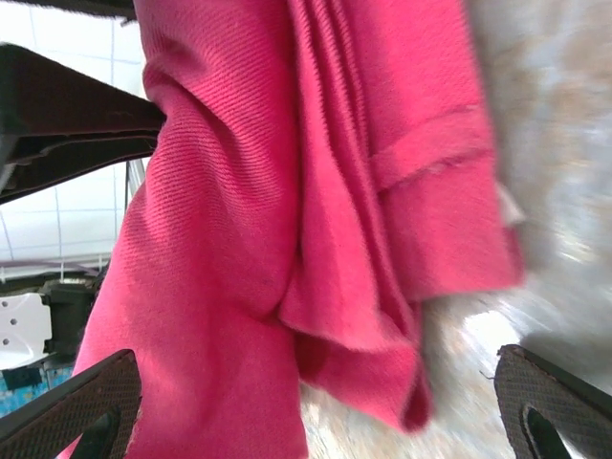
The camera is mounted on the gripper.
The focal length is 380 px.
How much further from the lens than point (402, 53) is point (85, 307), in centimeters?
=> 31.3 cm
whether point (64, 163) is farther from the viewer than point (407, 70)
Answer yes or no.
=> yes
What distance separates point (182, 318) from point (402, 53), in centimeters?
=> 10.3 cm
